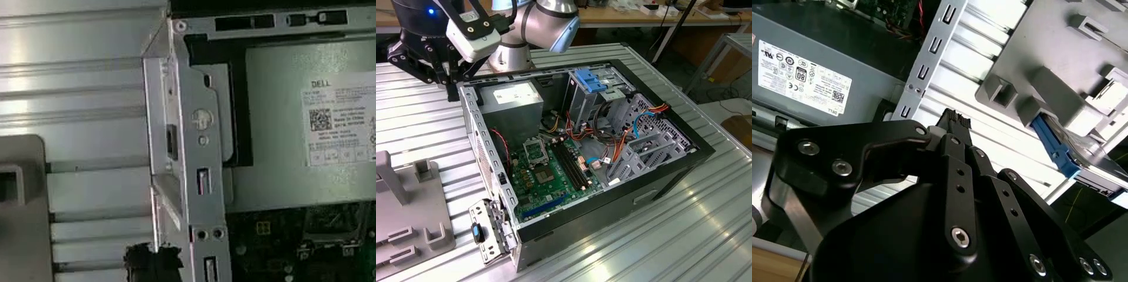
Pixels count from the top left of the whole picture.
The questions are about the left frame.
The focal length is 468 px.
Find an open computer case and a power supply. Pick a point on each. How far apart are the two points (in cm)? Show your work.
Open computer case: at (184, 114), depth ~ 20.3 cm
Power supply: at (356, 127), depth ~ 21.9 cm
Difference in the image plane ~ 8.4 cm
Depth difference = 21.9 - 20.3 = 1.6 cm
Distance = sqrt(difference in the image plane**2 + depth difference**2) = sqrt(8.4**2 + 1.6**2) = 8.6 cm
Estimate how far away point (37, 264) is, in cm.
36.4
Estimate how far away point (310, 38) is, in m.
0.21
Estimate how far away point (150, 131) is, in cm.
36.4
